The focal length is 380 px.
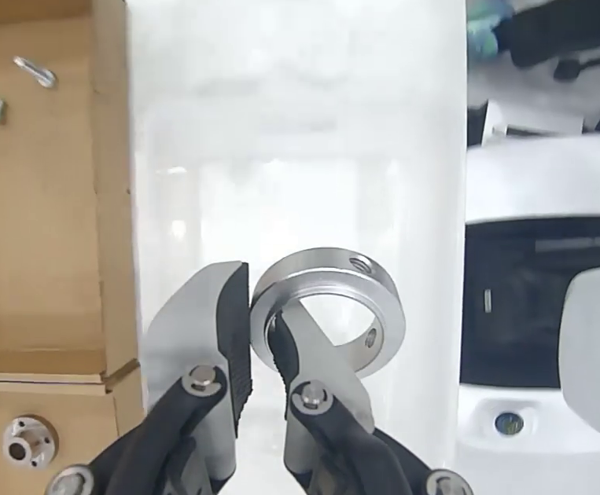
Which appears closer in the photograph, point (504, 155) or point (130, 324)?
point (130, 324)

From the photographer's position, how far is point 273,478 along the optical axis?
32.5 centimetres

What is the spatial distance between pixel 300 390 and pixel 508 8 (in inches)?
46.34

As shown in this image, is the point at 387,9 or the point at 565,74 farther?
the point at 565,74

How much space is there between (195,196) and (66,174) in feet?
0.402

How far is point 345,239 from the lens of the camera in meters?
0.334

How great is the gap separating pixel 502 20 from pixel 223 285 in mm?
1063

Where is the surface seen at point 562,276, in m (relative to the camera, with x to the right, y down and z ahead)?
(0.263, 0.029, 0.394)

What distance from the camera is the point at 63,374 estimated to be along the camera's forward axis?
0.860ft

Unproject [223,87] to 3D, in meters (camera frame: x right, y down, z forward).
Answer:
(-0.066, -0.138, 0.338)

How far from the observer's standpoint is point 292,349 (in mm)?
106

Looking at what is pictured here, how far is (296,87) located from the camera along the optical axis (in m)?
0.338

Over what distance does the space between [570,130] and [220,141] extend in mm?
1024

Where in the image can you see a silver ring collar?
(329, 309)

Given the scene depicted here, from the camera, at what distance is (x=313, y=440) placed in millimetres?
77

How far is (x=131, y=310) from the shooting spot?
31.3cm

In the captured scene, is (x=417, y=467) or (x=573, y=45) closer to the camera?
(x=417, y=467)

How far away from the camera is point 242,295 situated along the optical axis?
4.49 inches
